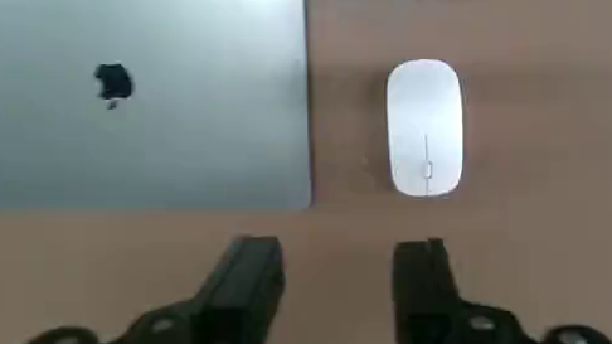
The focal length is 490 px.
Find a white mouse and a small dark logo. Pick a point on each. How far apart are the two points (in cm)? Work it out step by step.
White mouse: at (425, 98), depth ≈ 38.0 cm
Small dark logo: at (113, 77), depth ≈ 38.4 cm
Offset across the image ≈ 24.7 cm
Depth offset = 38.4 − 38.0 = 0.4 cm
Total distance = √(offset across the image² + depth offset²) = √(24.7² + 0.4²) = 24.7 cm
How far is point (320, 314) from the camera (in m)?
0.433
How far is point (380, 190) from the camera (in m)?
0.410
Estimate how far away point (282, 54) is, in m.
0.380
